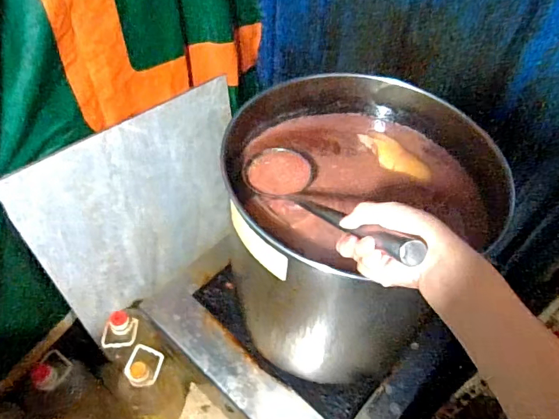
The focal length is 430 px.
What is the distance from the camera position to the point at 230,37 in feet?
3.672

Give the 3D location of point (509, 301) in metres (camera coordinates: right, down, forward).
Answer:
(0.198, 0.080, 0.371)

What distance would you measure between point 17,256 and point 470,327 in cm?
98.9

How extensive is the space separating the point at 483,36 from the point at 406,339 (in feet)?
2.237

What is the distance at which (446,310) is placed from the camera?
389mm

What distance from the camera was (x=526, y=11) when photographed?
0.790 metres

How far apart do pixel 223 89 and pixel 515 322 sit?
1.005 meters

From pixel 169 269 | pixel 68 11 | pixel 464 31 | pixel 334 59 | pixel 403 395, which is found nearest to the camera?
pixel 68 11

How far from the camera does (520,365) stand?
0.365 metres

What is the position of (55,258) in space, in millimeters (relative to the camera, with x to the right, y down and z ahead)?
(-565, 123, 1084)

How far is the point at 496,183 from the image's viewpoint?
83.7cm

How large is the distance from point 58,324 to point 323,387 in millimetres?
787

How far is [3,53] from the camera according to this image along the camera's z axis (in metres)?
0.762

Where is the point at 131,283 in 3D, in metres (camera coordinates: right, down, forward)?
(-0.460, 0.230, 1.337)

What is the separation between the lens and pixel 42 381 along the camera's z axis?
41.65 inches

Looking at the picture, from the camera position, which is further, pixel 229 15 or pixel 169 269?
pixel 169 269

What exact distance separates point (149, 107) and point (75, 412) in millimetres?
806

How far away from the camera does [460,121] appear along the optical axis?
2.866 feet

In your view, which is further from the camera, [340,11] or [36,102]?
[340,11]

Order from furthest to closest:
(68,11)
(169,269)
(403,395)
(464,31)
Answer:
(169,269) → (403,395) → (464,31) → (68,11)

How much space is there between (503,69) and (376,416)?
0.804m

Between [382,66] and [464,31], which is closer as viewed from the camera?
[464,31]

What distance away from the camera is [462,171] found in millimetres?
896
